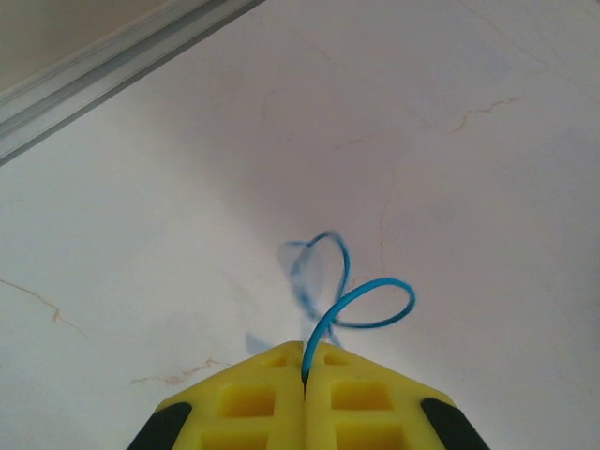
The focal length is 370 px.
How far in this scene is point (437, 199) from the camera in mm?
280

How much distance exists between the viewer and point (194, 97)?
24.3 centimetres

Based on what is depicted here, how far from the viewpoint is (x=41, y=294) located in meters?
0.188

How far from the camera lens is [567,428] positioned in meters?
0.260

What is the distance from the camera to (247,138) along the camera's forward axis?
0.247 m

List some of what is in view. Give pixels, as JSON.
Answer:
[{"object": "blue cable", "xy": [375, 286]}]

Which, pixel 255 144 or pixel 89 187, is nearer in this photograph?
pixel 89 187

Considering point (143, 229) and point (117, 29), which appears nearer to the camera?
point (143, 229)

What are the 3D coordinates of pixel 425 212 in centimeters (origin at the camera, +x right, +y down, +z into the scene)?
(9.3, -0.9, 27.4)

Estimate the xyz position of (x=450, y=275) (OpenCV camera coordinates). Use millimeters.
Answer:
(108, 37, 265)

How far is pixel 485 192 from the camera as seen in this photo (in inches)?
11.67

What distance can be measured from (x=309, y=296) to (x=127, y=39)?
0.222 metres

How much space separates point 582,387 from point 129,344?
31.7 cm

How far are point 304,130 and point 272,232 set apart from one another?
0.260 feet

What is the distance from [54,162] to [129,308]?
0.307 feet

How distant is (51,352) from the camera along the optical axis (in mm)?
183

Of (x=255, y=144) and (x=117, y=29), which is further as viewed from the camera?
(x=117, y=29)

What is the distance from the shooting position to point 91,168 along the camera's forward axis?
212 millimetres
